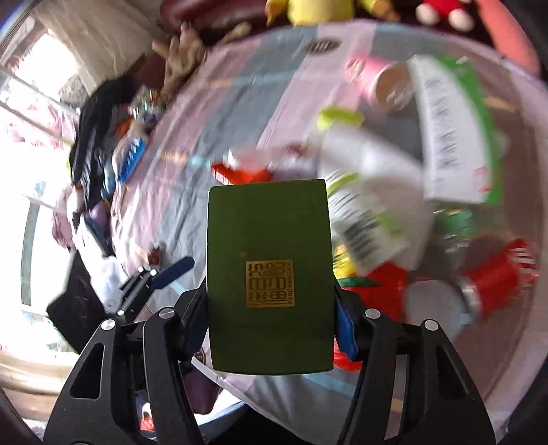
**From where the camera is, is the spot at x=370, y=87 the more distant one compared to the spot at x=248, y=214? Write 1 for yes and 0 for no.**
1

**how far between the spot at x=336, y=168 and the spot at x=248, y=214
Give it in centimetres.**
around 14.4 centimetres

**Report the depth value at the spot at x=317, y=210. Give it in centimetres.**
around 10.2 centimetres

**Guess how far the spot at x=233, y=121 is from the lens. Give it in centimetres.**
around 35.6 centimetres

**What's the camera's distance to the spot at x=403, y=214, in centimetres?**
around 17.8 centimetres

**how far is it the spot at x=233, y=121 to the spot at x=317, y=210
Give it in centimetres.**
around 32.5 centimetres

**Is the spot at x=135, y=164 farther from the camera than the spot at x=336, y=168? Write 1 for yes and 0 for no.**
1

